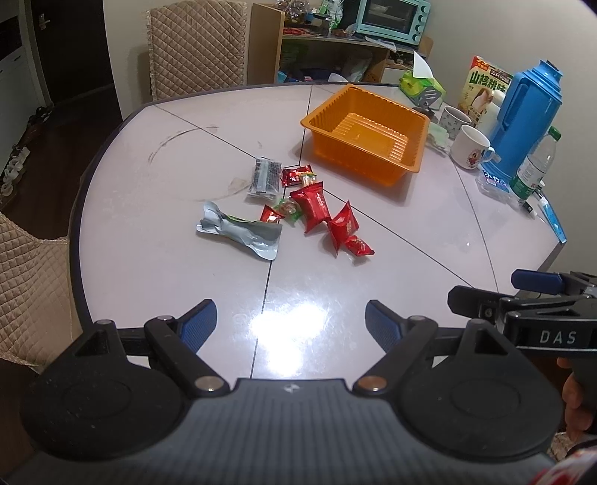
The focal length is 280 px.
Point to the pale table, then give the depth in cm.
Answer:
(149, 209), 38.4 cm

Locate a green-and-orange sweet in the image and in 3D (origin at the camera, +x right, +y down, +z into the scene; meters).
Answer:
(288, 208), at (-0.005, -0.039, 0.394)

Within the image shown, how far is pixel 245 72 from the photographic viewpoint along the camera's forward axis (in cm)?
138.6

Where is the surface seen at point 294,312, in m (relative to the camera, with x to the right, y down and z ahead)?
(0.003, 0.090, 0.322)

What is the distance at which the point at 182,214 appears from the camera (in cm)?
38.7

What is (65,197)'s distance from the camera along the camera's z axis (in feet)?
4.140

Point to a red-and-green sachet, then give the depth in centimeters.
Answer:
[297,175], 44.0 centimeters

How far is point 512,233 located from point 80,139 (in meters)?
2.477

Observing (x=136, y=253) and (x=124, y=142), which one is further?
(x=124, y=142)

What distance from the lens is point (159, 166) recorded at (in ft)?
1.452

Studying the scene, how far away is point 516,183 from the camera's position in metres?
0.480

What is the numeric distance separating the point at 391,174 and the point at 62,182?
6.179 ft

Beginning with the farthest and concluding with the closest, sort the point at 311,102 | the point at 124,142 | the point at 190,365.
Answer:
the point at 311,102
the point at 124,142
the point at 190,365

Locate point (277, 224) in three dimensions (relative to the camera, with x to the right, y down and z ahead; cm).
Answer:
(-1.9, -1.6, 35.4)

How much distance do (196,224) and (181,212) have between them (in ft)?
0.108

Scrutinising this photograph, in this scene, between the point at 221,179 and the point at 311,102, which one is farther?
the point at 311,102

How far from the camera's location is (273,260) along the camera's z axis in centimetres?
36.1

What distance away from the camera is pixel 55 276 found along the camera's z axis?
58.7 centimetres

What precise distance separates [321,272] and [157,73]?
3.750ft

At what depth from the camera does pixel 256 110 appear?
58.3cm
